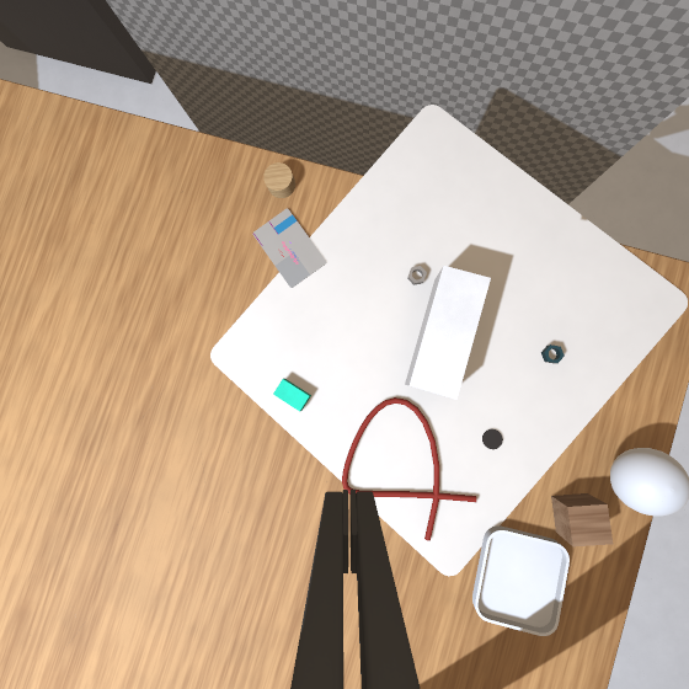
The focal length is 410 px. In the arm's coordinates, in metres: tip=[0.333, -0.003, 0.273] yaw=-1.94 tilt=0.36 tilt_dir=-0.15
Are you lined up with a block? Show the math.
Block: pixel (292, 394)
Where the gripper would land: (367, 415)
Offset right in the picture ≈ -0.086 m
Offset up in the picture ≈ 0.025 m
Picture right, in the arm's axes = (cos(yaw), sin(yaw)) = (cos(-1.94), sin(-1.94)) = (-0.361, -0.933)
Picture up, in the arm's axes = (-sin(yaw), cos(yaw)) = (0.933, -0.361)
Move = offset right · picture right + offset up · picture up = -0.086 · (-0.361, -0.933) + 0.025 · (0.933, -0.361) = (0.054, 0.071) m
Goal = tip + move = (0.333, -0.003) + (0.054, 0.071) = (0.387, 0.068) m
Distance to move = √(0.054² + 0.071²) = 0.089 m
Lined up (within 0.02 m)? 0.089 ≥ 0.02, so no
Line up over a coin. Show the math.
Coin: pixel (492, 439)
Where the gripper would land: (367, 415)
Offset right in the picture ≈ 0.142 m
Offset up in the picture ≈ -0.026 m
Picture right, in the arm's axes = (cos(yaw), sin(yaw)) = (cos(-1.94), sin(-1.94)) = (-0.361, -0.933)
Picture up, in the arm's axes = (-sin(yaw), cos(yaw)) = (0.933, -0.361)
Move = offset right · picture right + offset up · picture up = 0.142 · (-0.361, -0.933) + (-0.026) · (0.933, -0.361) = (-0.076, -0.123) m
Goal = tip + move = (0.333, -0.003) + (-0.076, -0.123) = (0.257, -0.126) m
Distance to move = √((-0.076)² + (-0.123)²) = 0.145 m
Lined up to begin with (within 0.02 m)? 0.145 ≥ 0.02, so no
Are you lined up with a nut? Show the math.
Nut: pixel (416, 270)
Where the gripper would land: (367, 415)
Offset right in the picture ≈ 0.058 m
Offset up in the picture ≈ 0.171 m
Picture right, in the arm's axes = (cos(yaw), sin(yaw)) = (cos(-1.94), sin(-1.94)) = (-0.361, -0.933)
Picture up, in the arm's axes = (-sin(yaw), cos(yaw)) = (0.933, -0.361)
Move = offset right · picture right + offset up · picture up = 0.058 · (-0.361, -0.933) + 0.171 · (0.933, -0.361) = (0.139, -0.116) m
Goal = tip + move = (0.333, -0.003) + (0.139, -0.116) = (0.472, -0.119) m
Distance to move = √(0.139² + (-0.116)²) = 0.181 m
Lined up (within 0.02 m)? 0.181 ≥ 0.02, so no
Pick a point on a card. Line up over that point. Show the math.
Card: pixel (289, 247)
Where the gripper would land: (367, 415)
Offset right in the picture ≈ -0.094 m
Offset up in the picture ≈ 0.202 m
Picture right, in the arm's axes = (cos(yaw), sin(yaw)) = (cos(-1.94), sin(-1.94)) = (-0.361, -0.933)
Picture up, in the arm's axes = (-sin(yaw), cos(yaw)) = (0.933, -0.361)
Move = offset right · picture right + offset up · picture up = -0.094 · (-0.361, -0.933) + 0.202 · (0.933, -0.361) = (0.222, 0.015) m
Goal = tip + move = (0.333, -0.003) + (0.222, 0.015) = (0.555, 0.012) m
Distance to move = √(0.222² + 0.015²) = 0.223 m
Lined up to begin with (within 0.02 m)? 0.223 ≥ 0.02, so no
